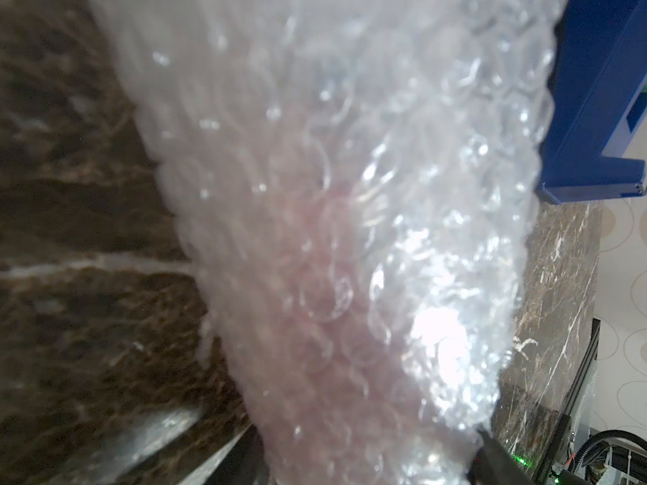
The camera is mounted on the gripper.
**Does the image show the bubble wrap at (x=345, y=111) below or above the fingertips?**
Above.

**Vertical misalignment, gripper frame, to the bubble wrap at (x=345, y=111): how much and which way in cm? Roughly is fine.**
Up: 9 cm.

